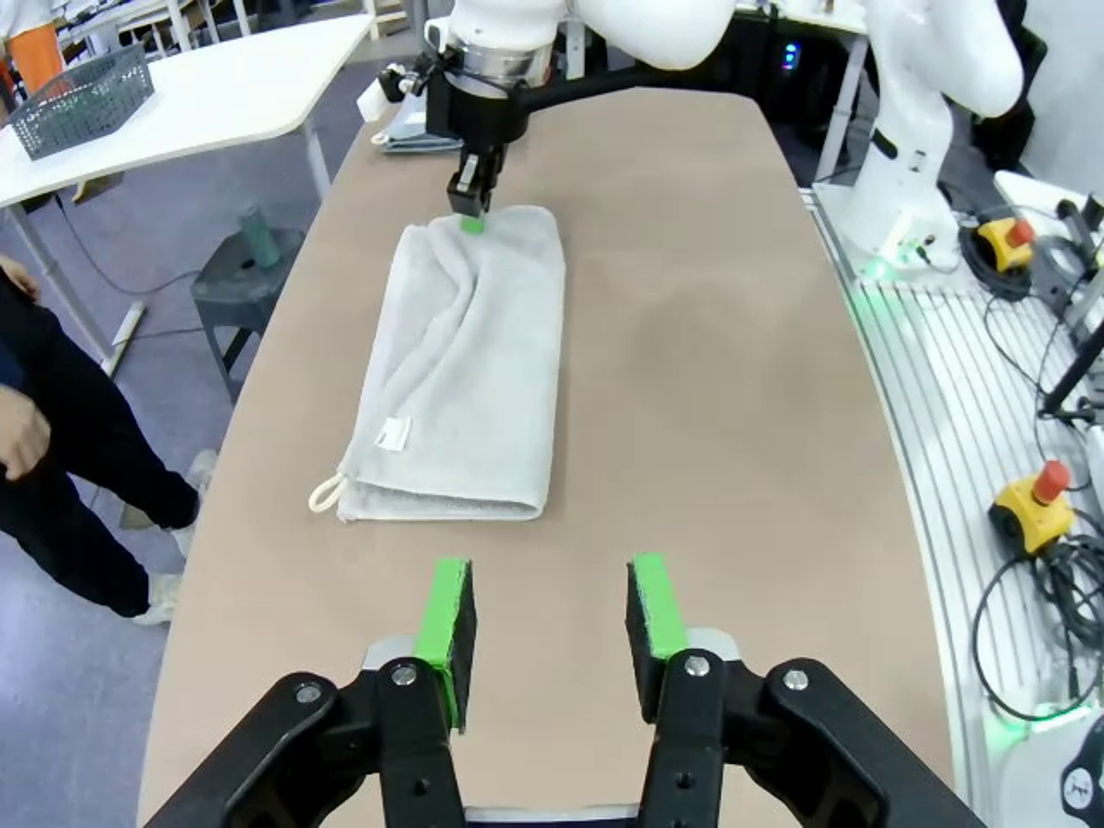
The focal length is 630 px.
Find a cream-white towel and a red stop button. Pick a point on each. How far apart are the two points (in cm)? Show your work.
Cream-white towel: at (468, 354), depth ≈ 56.4 cm
Red stop button: at (1039, 492), depth ≈ 53.7 cm
Offset in the image plane ≈ 62.5 cm
Depth offset = 56.4 − 53.7 = 2.7 cm
Distance = √(offset in the image plane² + depth offset²) = √(62.5² + 2.7²) = 62.6 cm
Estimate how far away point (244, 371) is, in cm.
163.6
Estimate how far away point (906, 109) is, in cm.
66.8
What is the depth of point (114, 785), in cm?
103.3
